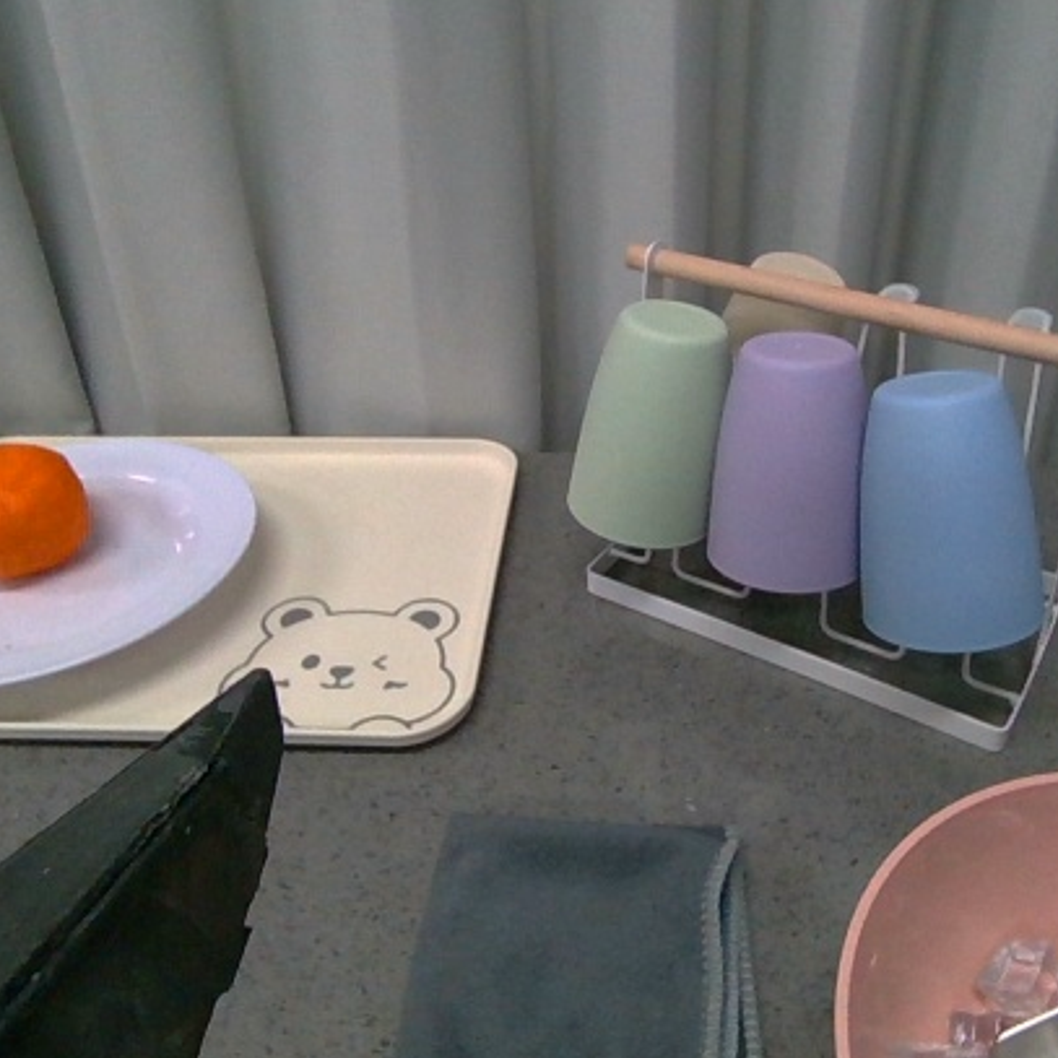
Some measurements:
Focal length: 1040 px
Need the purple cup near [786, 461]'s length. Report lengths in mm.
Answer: roughly 119 millimetres
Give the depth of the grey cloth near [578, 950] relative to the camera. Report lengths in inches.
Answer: roughly 14.8 inches
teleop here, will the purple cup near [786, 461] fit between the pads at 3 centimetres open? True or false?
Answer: false
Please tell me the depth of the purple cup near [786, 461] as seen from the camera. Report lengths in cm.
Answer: roughly 45.8 centimetres
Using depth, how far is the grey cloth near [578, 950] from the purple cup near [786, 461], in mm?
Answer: roughly 216 millimetres
